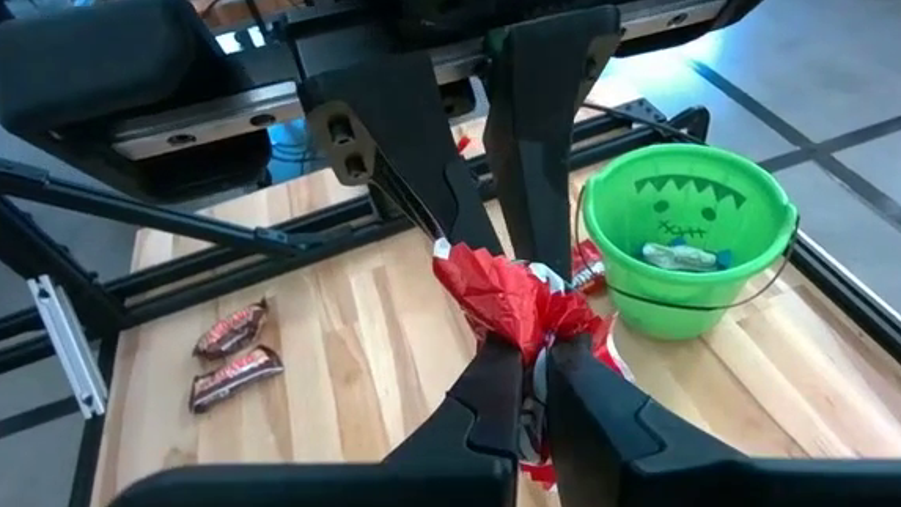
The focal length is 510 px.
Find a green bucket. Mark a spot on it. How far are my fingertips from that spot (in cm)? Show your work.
Where the fingertips would meet: pixel (546, 361), depth: about 10.9 cm
Green bucket: pixel (687, 230), depth: about 52.8 cm
Forward = object depth - fingertip depth = 52.8 - 10.9 = 41.9 cm
Right of the fingertips: about 18.7 cm
Down from the fingertips: about -6.3 cm
Distance = sqrt(forward^2 + right^2 + down^2) = sqrt(41.9^2 + 18.7^2 + (-6.3)^2) = 46.3 cm
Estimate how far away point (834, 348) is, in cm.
47.0
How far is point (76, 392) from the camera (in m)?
0.524
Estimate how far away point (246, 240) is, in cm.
57.8
